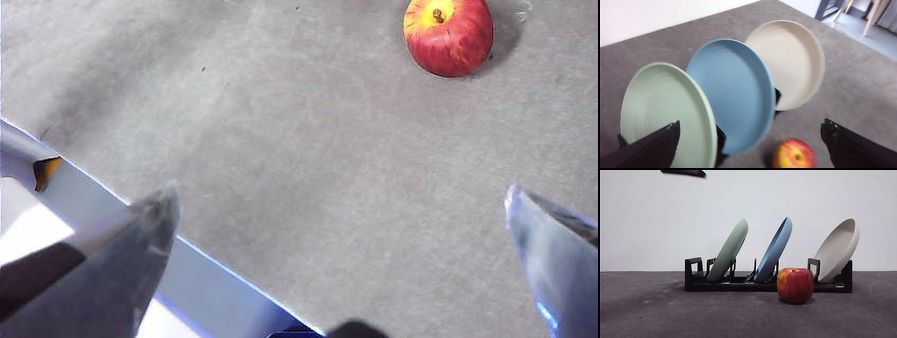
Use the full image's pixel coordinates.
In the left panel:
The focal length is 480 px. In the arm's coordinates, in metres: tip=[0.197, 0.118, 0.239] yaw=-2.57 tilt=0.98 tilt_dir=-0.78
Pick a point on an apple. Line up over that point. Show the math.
Apple: at (450, 29)
Where the gripper would land: (448, 328)
Error right in the picture: about 0.032 m
Error up in the picture: about 0.192 m
Picture right, in the arm's axes = (cos(yaw), sin(yaw)) = (cos(-2.57), sin(-2.57)) = (-0.841, -0.541)
Picture up, in the arm's axes = (-sin(yaw), cos(yaw)) = (0.541, -0.841)
Move = error right * picture right + error up * picture up = 0.032 * (-0.841, -0.541) + 0.192 * (0.541, -0.841) = (0.077, -0.179) m
Goal = tip + move = (0.197, 0.118) + (0.077, -0.179) = (0.274, -0.061) m
Length of the move = sqrt(0.077^2 + (-0.179)^2) = 0.195 m
Lined up to begin with (within 0.02 m)? 0.195 >= 0.02, so no
